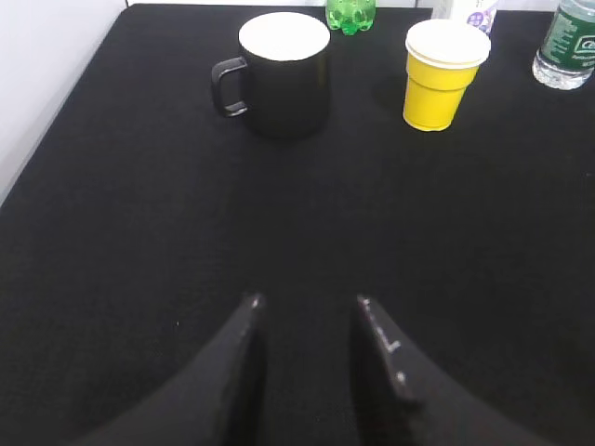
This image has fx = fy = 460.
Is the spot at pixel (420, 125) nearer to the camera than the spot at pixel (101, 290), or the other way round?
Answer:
The spot at pixel (101, 290).
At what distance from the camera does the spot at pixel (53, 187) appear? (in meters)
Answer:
0.383 m.
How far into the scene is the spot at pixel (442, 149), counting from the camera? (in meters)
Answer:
0.417 m.
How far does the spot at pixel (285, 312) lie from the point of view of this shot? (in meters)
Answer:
0.307 m.
